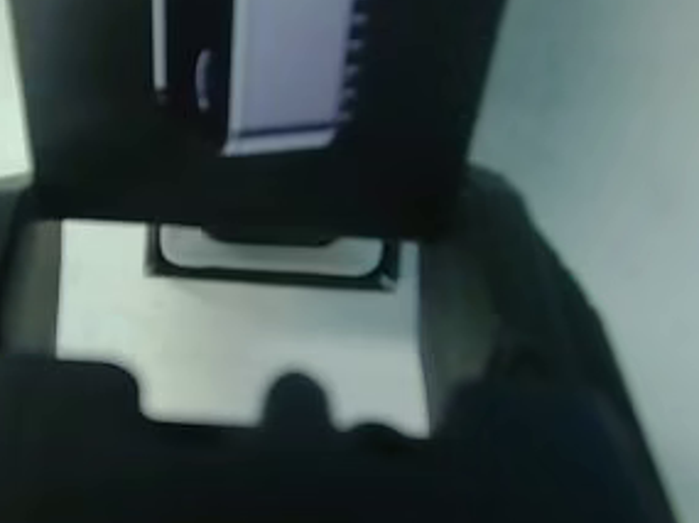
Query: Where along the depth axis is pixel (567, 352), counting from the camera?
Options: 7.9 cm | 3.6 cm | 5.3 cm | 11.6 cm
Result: 7.9 cm
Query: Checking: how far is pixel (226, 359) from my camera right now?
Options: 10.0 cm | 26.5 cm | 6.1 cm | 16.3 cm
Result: 16.3 cm
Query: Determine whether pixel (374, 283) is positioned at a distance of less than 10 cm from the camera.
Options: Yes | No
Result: No
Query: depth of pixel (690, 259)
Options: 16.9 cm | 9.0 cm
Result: 16.9 cm
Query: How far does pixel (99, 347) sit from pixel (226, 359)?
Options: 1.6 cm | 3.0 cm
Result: 3.0 cm
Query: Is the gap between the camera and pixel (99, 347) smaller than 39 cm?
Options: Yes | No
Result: Yes
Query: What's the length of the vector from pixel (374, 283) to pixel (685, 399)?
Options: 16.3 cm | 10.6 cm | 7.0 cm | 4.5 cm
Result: 7.0 cm
